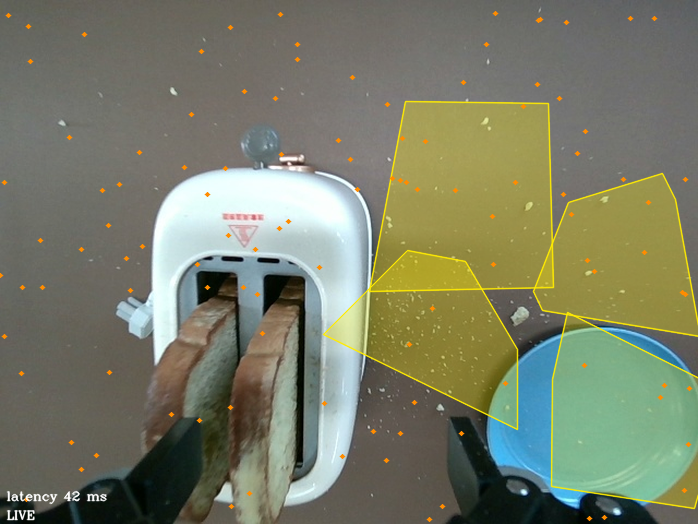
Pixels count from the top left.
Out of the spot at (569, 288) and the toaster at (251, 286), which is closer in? toaster at (251, 286)
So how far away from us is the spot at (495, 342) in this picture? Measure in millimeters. 414
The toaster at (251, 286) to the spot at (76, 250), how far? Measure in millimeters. 276
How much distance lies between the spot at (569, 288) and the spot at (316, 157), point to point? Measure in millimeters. 270
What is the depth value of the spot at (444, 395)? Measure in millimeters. 427
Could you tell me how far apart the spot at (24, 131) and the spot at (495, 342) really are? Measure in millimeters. 501
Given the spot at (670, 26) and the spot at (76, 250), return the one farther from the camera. spot at (76, 250)
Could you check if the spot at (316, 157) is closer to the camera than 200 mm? no
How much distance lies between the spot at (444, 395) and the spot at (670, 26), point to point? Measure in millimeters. 384
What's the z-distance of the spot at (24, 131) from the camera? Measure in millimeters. 405
